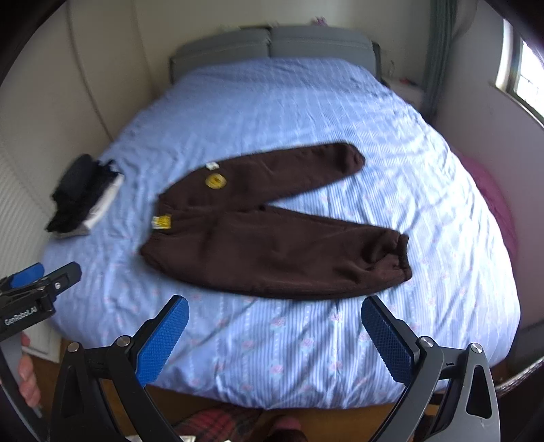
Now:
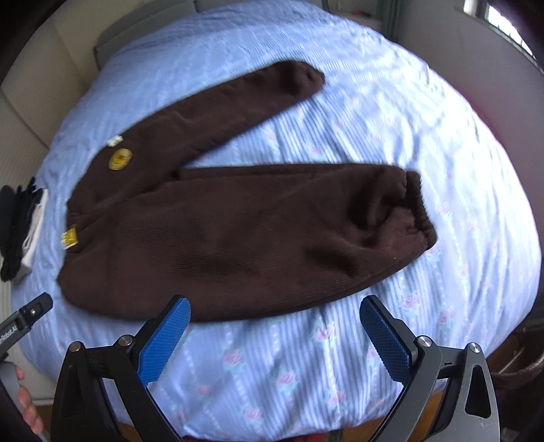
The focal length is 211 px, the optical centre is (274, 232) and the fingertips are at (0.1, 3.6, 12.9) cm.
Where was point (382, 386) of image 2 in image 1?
[366, 365]
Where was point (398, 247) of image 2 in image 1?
[385, 274]
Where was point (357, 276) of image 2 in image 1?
[359, 285]
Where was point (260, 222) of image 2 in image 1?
[312, 247]
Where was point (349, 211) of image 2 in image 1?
[361, 252]
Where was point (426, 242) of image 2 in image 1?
[404, 275]
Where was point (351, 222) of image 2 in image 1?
[361, 258]
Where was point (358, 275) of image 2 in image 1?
[360, 285]
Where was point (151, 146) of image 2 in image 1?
[245, 182]
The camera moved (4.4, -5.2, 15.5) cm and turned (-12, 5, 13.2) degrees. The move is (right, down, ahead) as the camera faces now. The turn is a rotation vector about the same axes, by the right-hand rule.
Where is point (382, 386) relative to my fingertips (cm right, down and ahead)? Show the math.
In image 1: (366, 365)
Lens distortion: too large to triangulate
Depth ≈ 15.5 cm
Right of the camera ≈ 11.5 cm
Down from the camera ≈ 16.3 cm
Offset = (right, down, depth) - fingertips = (11.5, 16.3, 15.5) - (0.1, 3.6, 12.9) = (11.4, 12.7, 2.6) cm
Would closing now pinch that exact spot? no
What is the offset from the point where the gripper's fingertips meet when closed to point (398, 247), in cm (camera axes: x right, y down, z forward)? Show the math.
In image 1: (385, 274)
Lens distortion: significant, but it mostly cancels in the depth
Without the rotation = (385, 274) rotated by (12, -5, -13.2) degrees = (363, 206)
Parallax in y = 206 - 247 = -41 px
Pixels from centre = 206 - 232 = -26 px
Depth = (focal length * move down - pixels from centre * move ahead) / parallax = (211 * (-5.2) - (-26) * 15.5) / (-41) = (-1097.2 - (-403)) / (-41) = -694.2 / (-41) = 16.9 cm
Right of the camera ≈ 11.4 cm
Down from the camera ≈ 1.3 cm
Offset = (right, down, depth) - fingertips = (11.4, 1.3, 16.9) - (0.1, 3.6, 12.9) = (11.3, -2.3, 4.0) cm
Would closing now pinch that exact spot? no
